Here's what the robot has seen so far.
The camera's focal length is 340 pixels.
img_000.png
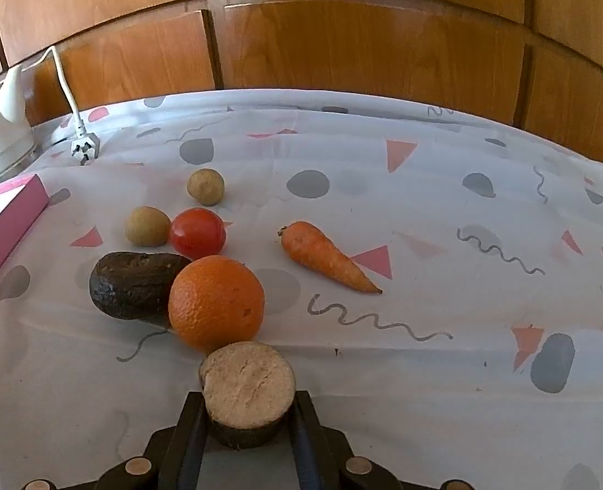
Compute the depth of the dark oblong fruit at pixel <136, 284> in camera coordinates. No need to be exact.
13 centimetres
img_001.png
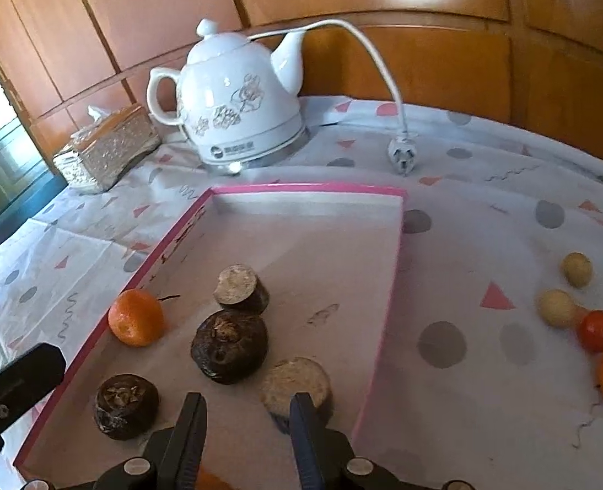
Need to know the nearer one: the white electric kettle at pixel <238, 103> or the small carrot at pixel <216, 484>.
the small carrot
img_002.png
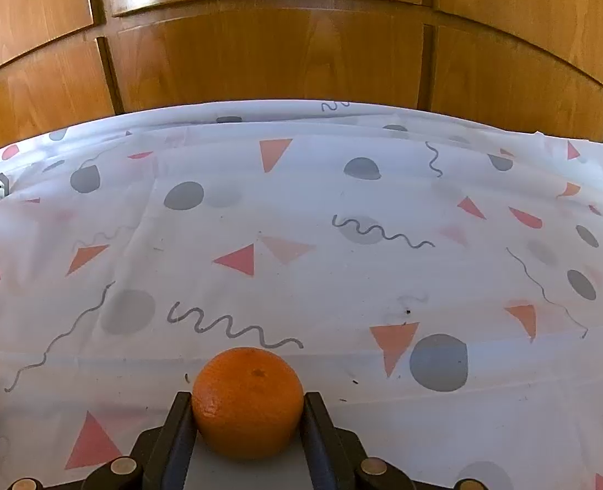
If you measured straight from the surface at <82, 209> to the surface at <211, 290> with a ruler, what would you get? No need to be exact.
15 centimetres
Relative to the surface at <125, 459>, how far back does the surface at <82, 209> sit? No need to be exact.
17 centimetres
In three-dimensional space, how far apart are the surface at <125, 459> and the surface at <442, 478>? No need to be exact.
11 centimetres
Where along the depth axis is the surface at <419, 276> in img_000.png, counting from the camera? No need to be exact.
18 centimetres
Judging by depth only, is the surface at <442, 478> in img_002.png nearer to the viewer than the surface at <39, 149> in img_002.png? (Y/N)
Y
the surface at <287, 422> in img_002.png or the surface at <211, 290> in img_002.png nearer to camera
the surface at <287, 422> in img_002.png
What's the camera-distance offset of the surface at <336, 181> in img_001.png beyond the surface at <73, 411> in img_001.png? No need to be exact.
13 centimetres
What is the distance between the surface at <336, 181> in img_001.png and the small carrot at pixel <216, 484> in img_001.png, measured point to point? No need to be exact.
26 centimetres
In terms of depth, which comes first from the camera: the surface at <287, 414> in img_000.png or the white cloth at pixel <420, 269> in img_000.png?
the surface at <287, 414> in img_000.png
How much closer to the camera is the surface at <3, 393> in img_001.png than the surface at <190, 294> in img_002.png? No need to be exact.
9 centimetres
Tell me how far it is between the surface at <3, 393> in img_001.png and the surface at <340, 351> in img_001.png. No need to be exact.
17 centimetres
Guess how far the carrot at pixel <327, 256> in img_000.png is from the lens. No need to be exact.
17 centimetres
